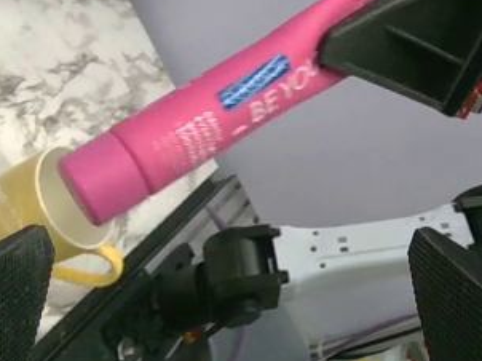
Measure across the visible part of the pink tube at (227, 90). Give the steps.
Physical span ≈ 2.7 cm
Endpoints: (214, 68), (251, 129)
Span in the image = sqrt((251 - 214)^2 + (129 - 68)^2) = 71 px
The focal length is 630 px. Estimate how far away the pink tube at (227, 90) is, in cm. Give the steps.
Depth = focal length * physical span / span in the image = 630 * 2.7 / 71 = 24.0 cm
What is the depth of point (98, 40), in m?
0.770
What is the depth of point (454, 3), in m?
0.280
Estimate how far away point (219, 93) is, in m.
0.231
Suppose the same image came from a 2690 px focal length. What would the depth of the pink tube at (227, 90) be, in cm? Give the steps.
Depth = focal length * physical span / span in the image = 2690 * 2.7 / 71 = 102.3 cm
